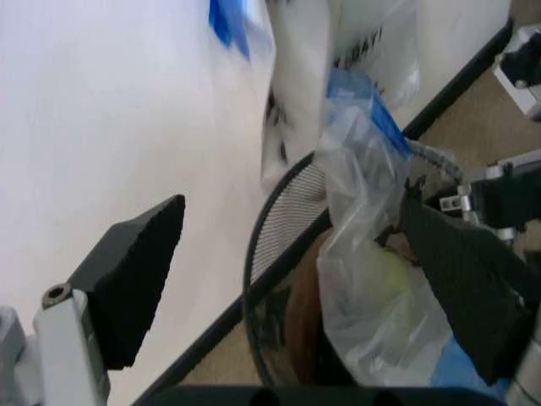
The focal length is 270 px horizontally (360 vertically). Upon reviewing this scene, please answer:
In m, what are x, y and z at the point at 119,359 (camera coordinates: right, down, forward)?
(-0.044, 0.034, 0.079)

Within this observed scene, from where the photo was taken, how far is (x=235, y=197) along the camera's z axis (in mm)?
486

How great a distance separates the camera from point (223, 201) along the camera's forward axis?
1.567 feet

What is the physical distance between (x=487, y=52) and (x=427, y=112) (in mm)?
191

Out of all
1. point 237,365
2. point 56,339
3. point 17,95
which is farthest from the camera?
point 237,365

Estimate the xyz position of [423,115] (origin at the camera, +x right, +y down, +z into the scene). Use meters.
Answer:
(0.363, -0.155, 0.642)

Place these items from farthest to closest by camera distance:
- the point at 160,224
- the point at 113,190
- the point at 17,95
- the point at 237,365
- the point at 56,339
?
1. the point at 237,365
2. the point at 113,190
3. the point at 17,95
4. the point at 160,224
5. the point at 56,339

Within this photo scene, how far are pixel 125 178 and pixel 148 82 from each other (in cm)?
10.8

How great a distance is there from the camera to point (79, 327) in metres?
0.063

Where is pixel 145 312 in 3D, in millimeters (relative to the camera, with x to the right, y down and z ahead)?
(-41, 27, 90)

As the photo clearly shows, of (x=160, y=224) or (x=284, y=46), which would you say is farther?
(x=284, y=46)

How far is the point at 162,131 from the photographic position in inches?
14.99

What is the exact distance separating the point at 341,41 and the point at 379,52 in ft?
0.226

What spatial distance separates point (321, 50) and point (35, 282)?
457 millimetres

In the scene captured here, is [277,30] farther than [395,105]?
No

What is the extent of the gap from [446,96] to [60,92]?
750 millimetres

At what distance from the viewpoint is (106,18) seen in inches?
11.88

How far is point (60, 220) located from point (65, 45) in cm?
17.3

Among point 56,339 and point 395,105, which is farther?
point 395,105

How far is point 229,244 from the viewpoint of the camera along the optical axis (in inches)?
20.69

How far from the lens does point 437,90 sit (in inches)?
24.89

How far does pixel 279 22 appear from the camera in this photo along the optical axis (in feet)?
1.051

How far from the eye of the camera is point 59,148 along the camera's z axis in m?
0.332
